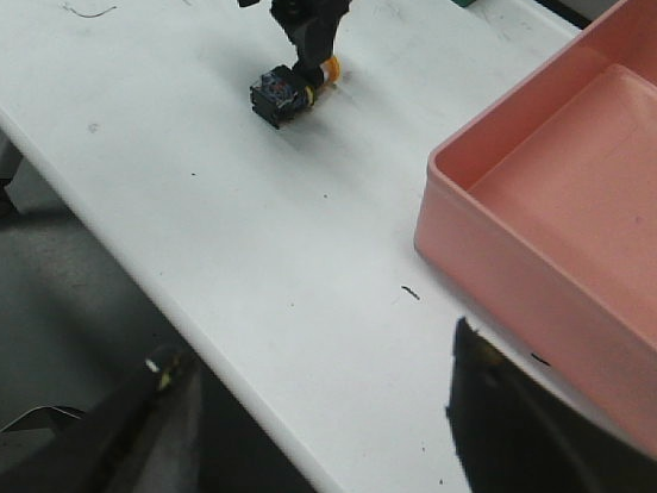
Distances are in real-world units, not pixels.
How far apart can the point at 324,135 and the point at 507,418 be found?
42.3cm

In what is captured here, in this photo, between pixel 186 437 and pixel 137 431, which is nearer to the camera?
pixel 137 431

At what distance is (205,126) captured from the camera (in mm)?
483

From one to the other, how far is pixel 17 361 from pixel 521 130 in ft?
3.190

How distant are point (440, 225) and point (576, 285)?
95mm

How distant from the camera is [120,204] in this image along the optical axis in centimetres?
43.9

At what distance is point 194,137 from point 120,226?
3.88 inches

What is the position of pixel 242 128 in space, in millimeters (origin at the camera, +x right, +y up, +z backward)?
(-72, 99, -487)

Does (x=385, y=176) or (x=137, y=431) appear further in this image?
(x=385, y=176)

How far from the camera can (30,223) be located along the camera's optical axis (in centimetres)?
119.3

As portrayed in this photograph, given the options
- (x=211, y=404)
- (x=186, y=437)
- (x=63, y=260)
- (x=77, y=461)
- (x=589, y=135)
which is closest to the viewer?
(x=77, y=461)

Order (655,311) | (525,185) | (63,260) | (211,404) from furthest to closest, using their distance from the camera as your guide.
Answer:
(63,260) > (211,404) > (525,185) > (655,311)

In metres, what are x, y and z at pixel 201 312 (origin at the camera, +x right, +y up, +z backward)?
(-0.088, -0.046, -0.405)

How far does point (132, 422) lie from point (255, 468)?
100.3 cm

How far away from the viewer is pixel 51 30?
1.698 feet

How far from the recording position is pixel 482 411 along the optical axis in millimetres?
98

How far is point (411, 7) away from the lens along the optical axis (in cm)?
57.9

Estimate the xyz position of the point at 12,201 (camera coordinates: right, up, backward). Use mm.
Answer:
(-660, 93, -1212)

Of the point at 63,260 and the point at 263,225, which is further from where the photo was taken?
the point at 63,260

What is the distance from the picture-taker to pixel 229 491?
3.269 feet

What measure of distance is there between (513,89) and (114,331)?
919mm

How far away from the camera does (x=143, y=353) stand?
3.564ft

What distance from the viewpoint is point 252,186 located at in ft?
1.507
